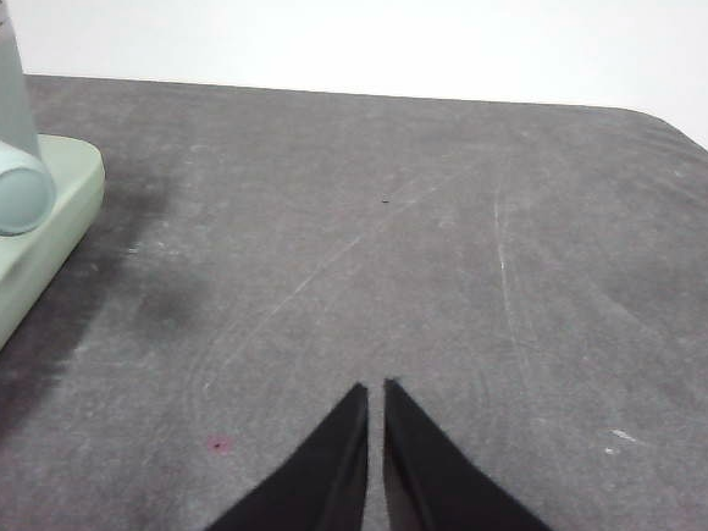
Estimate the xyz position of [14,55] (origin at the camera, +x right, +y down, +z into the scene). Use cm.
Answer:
(-17.2, -10.6, 28.6)

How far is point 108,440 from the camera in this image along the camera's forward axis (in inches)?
9.69

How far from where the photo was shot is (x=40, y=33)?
0.640 metres

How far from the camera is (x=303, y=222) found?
416 millimetres

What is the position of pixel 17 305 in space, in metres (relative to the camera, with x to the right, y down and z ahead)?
(-0.159, 0.019, 0.267)

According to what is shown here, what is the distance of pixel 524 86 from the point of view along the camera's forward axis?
0.680m

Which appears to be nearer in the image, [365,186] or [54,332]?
[54,332]

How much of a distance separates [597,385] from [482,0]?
1.634ft

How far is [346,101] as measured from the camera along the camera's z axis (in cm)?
66.7

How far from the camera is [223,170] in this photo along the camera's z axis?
482mm

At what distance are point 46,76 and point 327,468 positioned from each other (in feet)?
2.363

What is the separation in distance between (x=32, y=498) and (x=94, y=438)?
0.033 m

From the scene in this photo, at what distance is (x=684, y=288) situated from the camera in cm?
37.8

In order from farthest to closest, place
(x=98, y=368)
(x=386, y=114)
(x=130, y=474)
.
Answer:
(x=386, y=114) > (x=98, y=368) > (x=130, y=474)

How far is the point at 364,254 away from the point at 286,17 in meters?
0.382

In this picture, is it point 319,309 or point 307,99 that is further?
point 307,99

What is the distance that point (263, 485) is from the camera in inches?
3.17

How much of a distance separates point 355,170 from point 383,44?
23.3 centimetres

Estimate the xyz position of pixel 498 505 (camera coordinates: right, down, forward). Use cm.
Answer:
(2.0, 3.2, 7.4)

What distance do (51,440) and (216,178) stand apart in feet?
0.879

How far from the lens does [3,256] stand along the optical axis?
26.0 cm

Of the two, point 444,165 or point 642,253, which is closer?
point 642,253

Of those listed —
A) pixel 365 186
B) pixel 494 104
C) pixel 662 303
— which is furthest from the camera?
pixel 494 104
